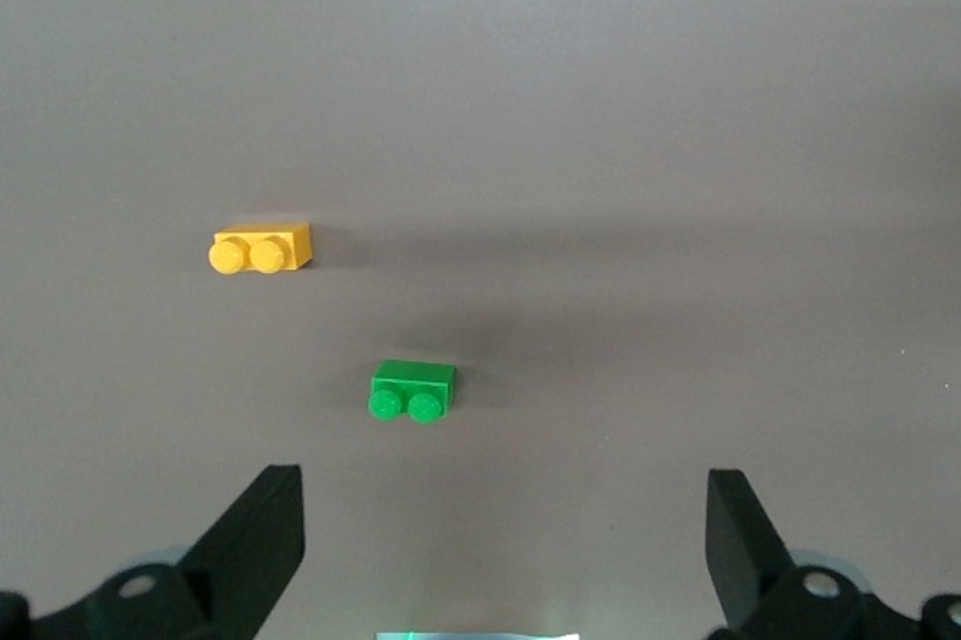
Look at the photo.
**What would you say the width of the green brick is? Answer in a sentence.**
The green brick is approximately 6.7 centimeters in width.

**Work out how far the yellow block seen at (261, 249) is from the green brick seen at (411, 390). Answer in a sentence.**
The Euclidean distance from the yellow block to the green brick measures 16.2 centimeters.

